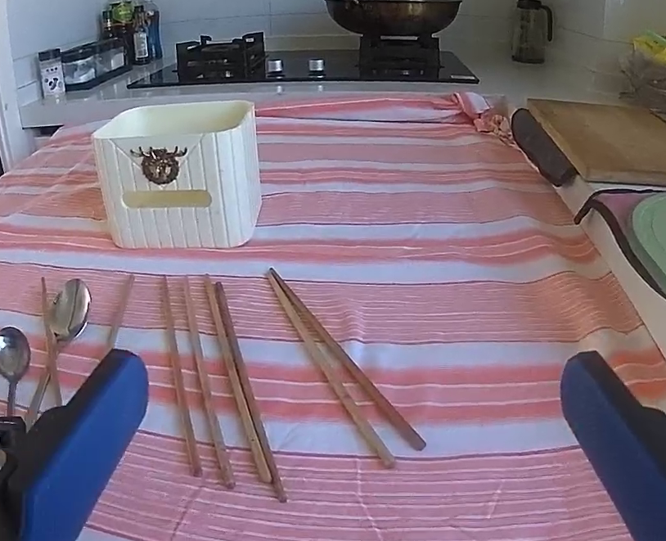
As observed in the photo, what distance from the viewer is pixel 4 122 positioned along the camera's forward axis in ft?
2.934

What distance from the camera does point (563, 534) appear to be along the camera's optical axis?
0.758ft

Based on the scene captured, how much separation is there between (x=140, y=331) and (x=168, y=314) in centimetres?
2.9

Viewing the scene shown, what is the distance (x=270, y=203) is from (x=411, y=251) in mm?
198

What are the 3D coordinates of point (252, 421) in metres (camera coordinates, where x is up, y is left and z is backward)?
(-0.100, 0.053, -0.318)

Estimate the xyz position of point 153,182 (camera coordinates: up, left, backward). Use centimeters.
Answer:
(8.4, 17.9, -47.2)

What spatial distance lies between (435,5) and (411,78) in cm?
18.9

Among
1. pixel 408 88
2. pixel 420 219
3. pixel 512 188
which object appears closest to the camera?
pixel 420 219

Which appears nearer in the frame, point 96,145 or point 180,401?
point 180,401

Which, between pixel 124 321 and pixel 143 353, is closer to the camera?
pixel 143 353

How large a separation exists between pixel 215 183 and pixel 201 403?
22.7 cm

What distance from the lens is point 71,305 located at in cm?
40.0

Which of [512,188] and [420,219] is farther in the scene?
[512,188]

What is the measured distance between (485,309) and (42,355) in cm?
37.5

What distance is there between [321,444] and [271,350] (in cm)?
9.9

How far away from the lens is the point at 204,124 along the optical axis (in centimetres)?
56.1

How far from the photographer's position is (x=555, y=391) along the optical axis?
1.068 ft

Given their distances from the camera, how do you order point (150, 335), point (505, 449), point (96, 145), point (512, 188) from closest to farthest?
1. point (505, 449)
2. point (150, 335)
3. point (96, 145)
4. point (512, 188)

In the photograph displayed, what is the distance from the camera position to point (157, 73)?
1104 millimetres

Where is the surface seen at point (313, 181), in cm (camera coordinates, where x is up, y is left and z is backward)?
(11.6, 2.5, -65.0)

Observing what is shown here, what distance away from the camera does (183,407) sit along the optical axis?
0.326 m

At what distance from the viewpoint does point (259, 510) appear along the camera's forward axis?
0.261m

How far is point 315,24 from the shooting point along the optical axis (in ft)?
4.370
